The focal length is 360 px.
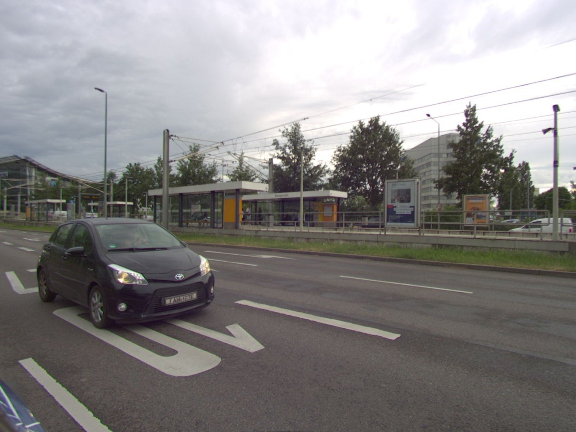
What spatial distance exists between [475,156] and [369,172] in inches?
398

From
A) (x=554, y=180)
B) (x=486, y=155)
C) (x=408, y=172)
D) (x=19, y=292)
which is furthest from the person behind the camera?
(x=408, y=172)

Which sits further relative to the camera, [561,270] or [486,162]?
[486,162]

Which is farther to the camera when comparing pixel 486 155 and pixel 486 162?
pixel 486 162

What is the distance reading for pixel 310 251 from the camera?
1409cm

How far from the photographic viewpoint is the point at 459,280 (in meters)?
8.26

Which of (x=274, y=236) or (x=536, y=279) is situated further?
(x=274, y=236)

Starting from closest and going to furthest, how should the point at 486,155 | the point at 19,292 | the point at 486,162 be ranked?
the point at 19,292 < the point at 486,155 < the point at 486,162

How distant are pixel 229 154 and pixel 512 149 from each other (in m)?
25.3

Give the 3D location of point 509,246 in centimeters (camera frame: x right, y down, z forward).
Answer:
(712, 95, 1153)

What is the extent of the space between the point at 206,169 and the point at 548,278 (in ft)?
203

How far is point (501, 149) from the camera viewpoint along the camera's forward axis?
111 feet

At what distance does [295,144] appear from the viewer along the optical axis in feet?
161

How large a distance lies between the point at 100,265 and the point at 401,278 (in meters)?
6.52

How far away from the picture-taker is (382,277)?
8.83m

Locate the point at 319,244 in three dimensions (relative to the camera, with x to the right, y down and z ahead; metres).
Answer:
(1.41, 1.24, 15.91)

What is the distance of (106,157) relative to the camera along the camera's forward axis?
95.1 ft

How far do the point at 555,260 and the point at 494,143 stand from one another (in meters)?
26.7

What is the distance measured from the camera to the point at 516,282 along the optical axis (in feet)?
25.9

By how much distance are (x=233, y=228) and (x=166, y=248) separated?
49.1ft

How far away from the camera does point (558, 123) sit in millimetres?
10916

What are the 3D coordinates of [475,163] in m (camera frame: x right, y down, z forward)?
(17.84, -4.81, 34.27)

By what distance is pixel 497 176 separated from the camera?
106 ft
